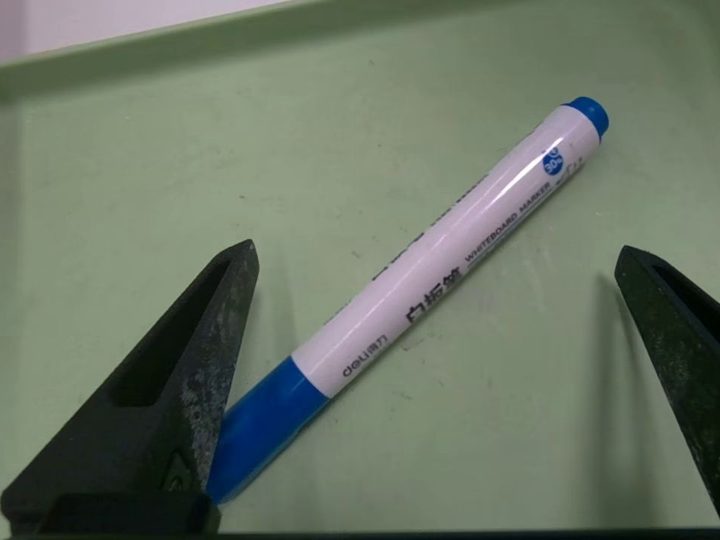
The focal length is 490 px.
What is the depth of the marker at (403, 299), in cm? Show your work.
Real size ~ 1.5 cm
Edge pixels: (379, 274), (420, 317)
Size in pixels = sqrt((420 - 379)**2 + (317 - 274)**2) = 59 px
Distance from the camera = focal length * real size / size in pixels = 490 * 1.5 / 59 = 12.5 cm
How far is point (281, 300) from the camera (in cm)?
13.7
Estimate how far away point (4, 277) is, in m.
0.146
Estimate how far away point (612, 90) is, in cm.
14.6
